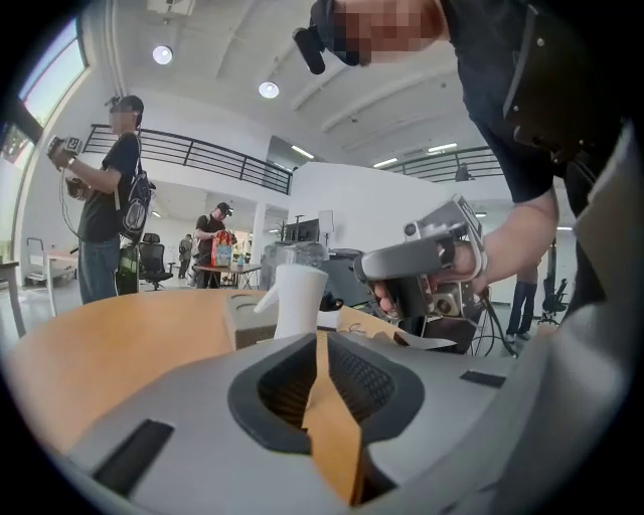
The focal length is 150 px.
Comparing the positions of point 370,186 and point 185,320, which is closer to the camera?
point 185,320

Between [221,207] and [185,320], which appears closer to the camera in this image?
[185,320]

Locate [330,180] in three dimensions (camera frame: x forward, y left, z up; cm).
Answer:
(444.3, -27.7, 230.7)

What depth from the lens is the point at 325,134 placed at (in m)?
7.185

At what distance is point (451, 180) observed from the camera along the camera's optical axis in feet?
12.338

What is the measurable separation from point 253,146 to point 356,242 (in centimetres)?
575.1

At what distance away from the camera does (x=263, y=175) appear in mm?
5477

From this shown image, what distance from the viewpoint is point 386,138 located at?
6822 mm

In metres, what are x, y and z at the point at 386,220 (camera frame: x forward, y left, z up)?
(3.148, -1.436, 0.743)

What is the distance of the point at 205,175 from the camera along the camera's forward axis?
3.937 m

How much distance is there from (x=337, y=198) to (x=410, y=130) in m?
6.595

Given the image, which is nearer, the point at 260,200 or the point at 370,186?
the point at 370,186

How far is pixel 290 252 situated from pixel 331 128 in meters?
8.400

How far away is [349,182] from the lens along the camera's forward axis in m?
3.913

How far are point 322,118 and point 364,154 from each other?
3.603m

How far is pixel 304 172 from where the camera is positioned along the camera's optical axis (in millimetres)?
5459

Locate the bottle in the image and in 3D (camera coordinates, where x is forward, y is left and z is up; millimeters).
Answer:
(298, 298), at (213, 34, -64)

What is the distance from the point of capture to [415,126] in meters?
5.551
